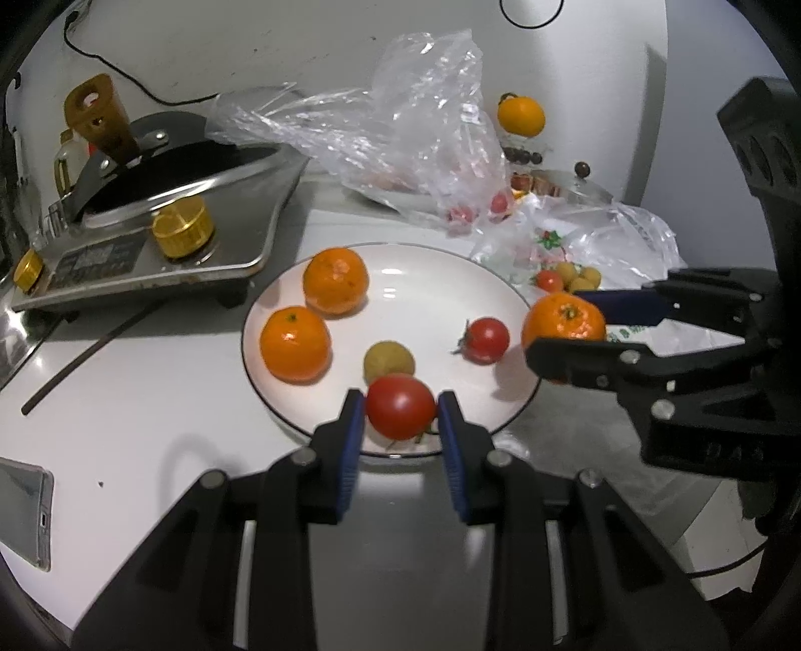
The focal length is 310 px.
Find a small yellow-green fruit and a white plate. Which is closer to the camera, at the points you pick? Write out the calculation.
Small yellow-green fruit: at (389, 360), depth ≈ 15.0 cm
White plate: at (425, 285), depth ≈ 23.4 cm
Comparison: 15.0 < 23.4
Closer: small yellow-green fruit
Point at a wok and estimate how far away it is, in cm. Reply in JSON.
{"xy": [167, 182], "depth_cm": 20.9}
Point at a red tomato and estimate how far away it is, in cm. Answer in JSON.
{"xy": [400, 406], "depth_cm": 11.3}
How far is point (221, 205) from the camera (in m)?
0.184
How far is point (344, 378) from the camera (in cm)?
16.9
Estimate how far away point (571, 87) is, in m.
0.509
